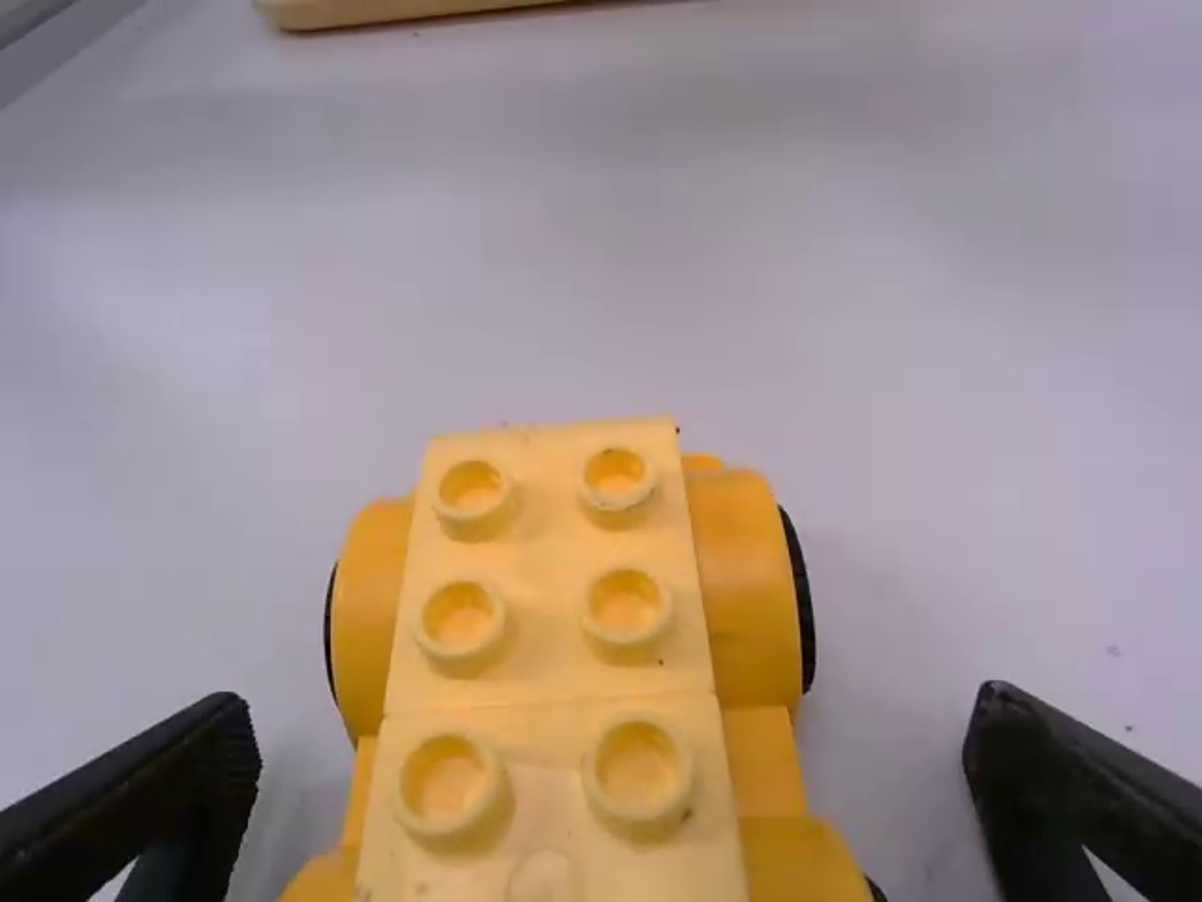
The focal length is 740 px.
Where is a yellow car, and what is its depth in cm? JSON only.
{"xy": [547, 649], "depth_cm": 7.0}
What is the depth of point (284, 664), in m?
0.116
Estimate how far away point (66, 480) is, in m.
0.149
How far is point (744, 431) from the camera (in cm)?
14.1
